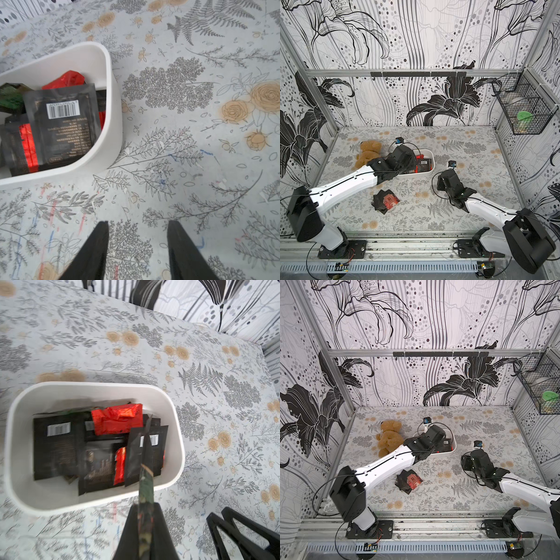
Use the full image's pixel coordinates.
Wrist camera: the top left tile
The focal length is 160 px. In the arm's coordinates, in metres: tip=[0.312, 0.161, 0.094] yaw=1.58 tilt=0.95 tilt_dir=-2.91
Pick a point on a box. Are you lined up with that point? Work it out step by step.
Box: pixel (113, 102)
Where the gripper would land if lowered vertically: (161, 226)
Offset right in the picture ≈ -0.033 m
Offset up in the picture ≈ 0.108 m
Picture right, in the arm's axes = (cos(yaw), sin(yaw)) = (cos(1.58), sin(1.58)) = (-0.009, 1.000)
Picture up, in the arm's axes = (-sin(yaw), cos(yaw)) = (-1.000, -0.009)
Move = offset right · picture right + offset up · picture up = -0.033 · (-0.009, 1.000) + 0.108 · (-1.000, -0.009) = (-0.108, -0.034) m
New position = tip + move = (0.312, 0.161) + (-0.108, -0.034) = (0.204, 0.127) m
Length of the move = √((-0.108)² + (-0.034)²) = 0.113 m
Lined up (within 0.02 m)? 0.113 ≥ 0.02, so no
